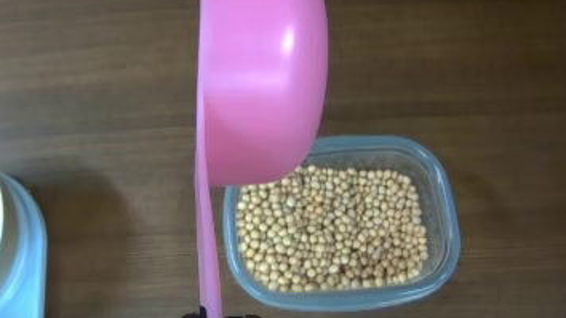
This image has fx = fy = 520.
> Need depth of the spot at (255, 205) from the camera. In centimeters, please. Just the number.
37.7
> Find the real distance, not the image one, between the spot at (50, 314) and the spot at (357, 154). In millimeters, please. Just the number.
284
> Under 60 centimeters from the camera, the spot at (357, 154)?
Yep
